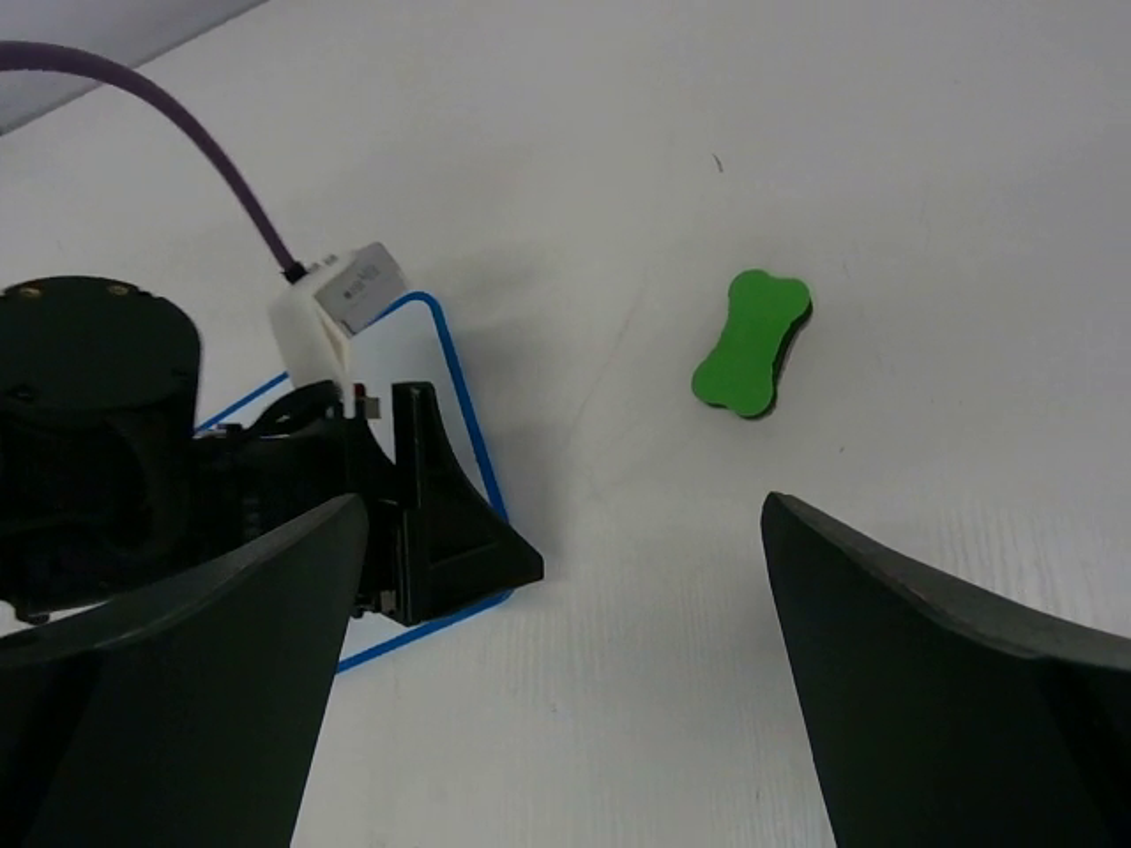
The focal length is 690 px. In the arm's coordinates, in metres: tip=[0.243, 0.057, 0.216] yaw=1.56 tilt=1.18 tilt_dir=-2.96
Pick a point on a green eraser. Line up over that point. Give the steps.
Green eraser: pixel (771, 308)
Going straight down, the gripper lands at: (743, 569)
Gap right in the image ≈ 0.025 m
Gap up in the image ≈ 0.125 m
Image right, in the arm's axes = (cos(yaw), sin(yaw)) = (cos(1.56), sin(1.56)) = (0.011, 1.000)
Image up, in the arm's axes = (-sin(yaw), cos(yaw)) = (-1.000, 0.011)
Move = gap right · image right + gap up · image up = 0.025 · (0.011, 1.000) + 0.125 · (-1.000, 0.011) = (-0.125, 0.026) m
Goal = tip + move = (0.243, 0.057) + (-0.125, 0.026) = (0.118, 0.083) m
Length of the move = √((-0.125)² + 0.026²) = 0.128 m
Lined up to begin with (within 0.02 m)? 0.128 ≥ 0.02, so no
